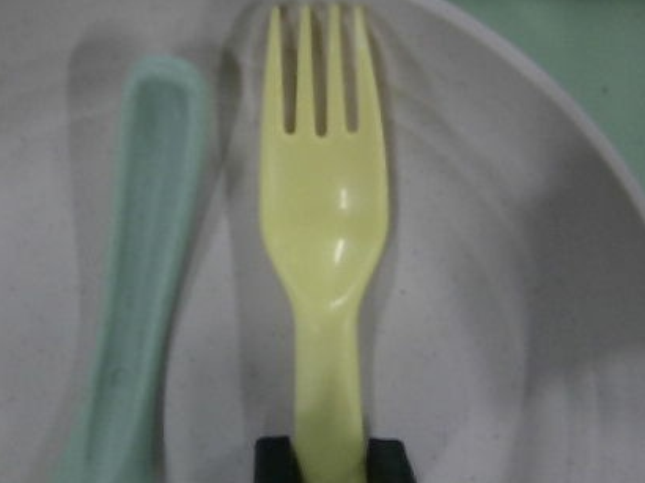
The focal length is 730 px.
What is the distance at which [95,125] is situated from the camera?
145 millimetres

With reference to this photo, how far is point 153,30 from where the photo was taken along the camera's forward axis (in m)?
0.14

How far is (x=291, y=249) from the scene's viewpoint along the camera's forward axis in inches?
5.80

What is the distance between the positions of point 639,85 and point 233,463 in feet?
0.39

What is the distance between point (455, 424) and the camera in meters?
0.16

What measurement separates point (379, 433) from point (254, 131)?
0.07m

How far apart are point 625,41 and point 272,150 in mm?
80

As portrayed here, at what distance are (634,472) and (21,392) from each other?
0.427ft

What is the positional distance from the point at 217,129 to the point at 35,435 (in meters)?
0.08

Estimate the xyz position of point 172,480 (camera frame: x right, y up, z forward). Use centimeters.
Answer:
(-3.3, -5.2, 15.7)

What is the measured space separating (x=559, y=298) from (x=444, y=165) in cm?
3.8

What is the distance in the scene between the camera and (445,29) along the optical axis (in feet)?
0.43

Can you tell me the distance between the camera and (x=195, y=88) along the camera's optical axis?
0.14 metres

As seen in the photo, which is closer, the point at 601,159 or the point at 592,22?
the point at 601,159

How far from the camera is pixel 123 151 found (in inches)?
5.60

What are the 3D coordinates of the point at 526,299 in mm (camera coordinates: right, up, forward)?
(43, -12, 160)

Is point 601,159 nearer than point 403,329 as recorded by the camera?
Yes

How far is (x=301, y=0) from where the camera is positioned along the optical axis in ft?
0.45

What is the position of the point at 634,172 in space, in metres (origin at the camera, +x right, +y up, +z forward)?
(0.068, 0.015, 0.163)

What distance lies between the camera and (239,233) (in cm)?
15.1

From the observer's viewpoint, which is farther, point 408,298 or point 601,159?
point 408,298
